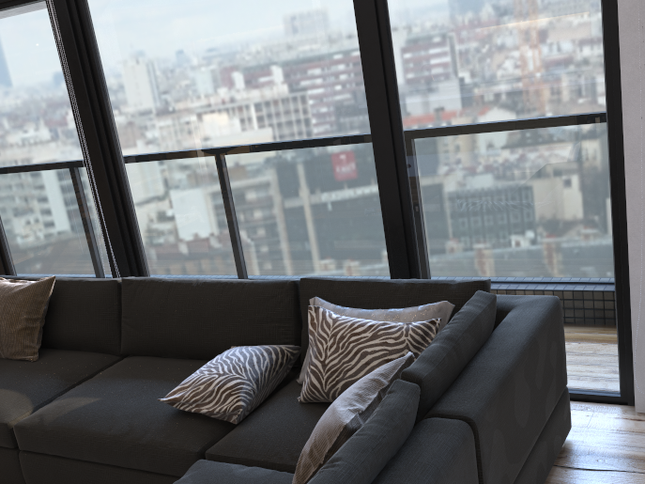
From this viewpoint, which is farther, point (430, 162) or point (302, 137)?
point (302, 137)

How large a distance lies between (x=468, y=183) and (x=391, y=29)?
0.69 meters

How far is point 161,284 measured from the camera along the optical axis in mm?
3711

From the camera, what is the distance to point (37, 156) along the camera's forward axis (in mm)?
4586

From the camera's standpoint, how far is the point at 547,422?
9.52 ft

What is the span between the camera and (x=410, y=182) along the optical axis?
3574mm

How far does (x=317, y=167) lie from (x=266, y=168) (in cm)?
27

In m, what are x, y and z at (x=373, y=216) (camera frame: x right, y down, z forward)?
(0.22, -0.11, 3.70)

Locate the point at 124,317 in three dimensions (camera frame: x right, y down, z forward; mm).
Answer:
(-910, 344, 3783)

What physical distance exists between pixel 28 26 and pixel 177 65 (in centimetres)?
96

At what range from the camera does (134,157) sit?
14.0 feet

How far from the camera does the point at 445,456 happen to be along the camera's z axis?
6.85 feet

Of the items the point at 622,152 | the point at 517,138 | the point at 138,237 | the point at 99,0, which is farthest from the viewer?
the point at 138,237

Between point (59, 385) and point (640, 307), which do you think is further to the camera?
point (59, 385)

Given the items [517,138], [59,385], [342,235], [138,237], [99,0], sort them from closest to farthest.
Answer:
[517,138]
[59,385]
[342,235]
[99,0]
[138,237]

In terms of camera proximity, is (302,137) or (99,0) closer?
(302,137)

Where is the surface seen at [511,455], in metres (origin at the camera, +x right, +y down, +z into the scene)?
(0.57, 0.65, 2.50)

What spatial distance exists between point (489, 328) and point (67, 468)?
5.57 feet

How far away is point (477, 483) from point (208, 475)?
2.78ft

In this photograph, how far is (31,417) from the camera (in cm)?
327

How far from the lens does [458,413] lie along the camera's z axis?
227cm

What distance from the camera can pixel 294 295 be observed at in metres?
3.36

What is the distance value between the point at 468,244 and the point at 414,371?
1307 mm
